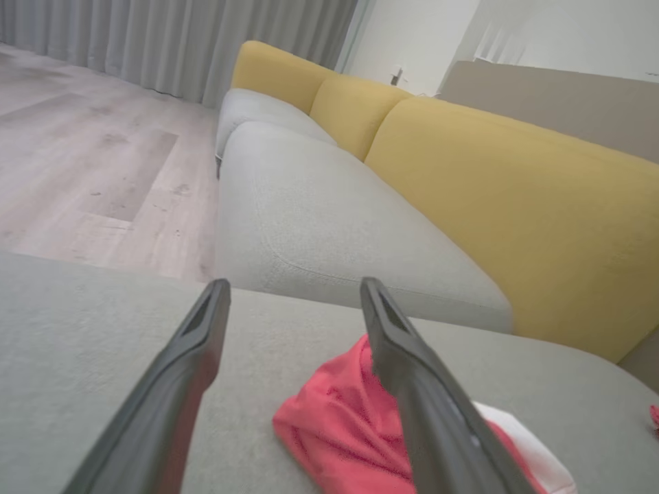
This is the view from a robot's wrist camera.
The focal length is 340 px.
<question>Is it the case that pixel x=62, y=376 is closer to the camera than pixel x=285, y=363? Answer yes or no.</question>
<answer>yes</answer>
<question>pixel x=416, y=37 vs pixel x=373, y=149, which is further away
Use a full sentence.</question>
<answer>Of the pair pixel x=416, y=37 and pixel x=373, y=149, the one farther out is pixel x=416, y=37.</answer>
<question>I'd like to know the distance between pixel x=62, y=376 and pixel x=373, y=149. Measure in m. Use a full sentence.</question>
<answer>In the real scene, pixel x=62, y=376 and pixel x=373, y=149 are separated by 1.54 m, point to point.</answer>
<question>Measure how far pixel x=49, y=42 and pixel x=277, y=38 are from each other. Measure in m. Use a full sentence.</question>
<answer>The actual distance between pixel x=49, y=42 and pixel x=277, y=38 is close to 1.99 m.</answer>
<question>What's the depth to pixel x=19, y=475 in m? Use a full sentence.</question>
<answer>The camera sees pixel x=19, y=475 at a depth of 0.13 m.</answer>
